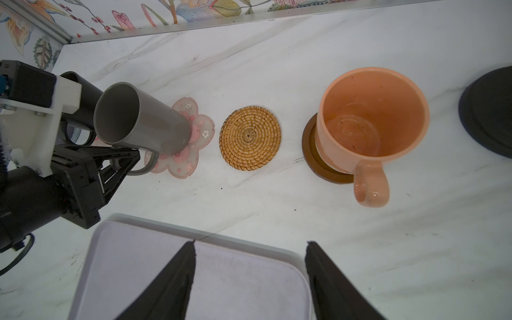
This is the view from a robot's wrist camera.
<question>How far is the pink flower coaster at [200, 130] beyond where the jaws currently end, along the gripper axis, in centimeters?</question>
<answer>Around 25.3 cm</answer>
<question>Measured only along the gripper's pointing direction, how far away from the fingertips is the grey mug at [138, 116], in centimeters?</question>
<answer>Around 15.6 cm</answer>
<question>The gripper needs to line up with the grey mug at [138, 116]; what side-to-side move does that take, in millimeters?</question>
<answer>141 mm left</answer>
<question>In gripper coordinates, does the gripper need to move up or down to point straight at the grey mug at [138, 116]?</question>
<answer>Up</answer>
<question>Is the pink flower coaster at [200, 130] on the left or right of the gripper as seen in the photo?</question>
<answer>Left</answer>
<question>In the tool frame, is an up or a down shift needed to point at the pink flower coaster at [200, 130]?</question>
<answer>Down</answer>
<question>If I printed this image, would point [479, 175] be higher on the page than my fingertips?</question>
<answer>Yes</answer>
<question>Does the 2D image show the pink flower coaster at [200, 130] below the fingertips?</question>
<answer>No</answer>
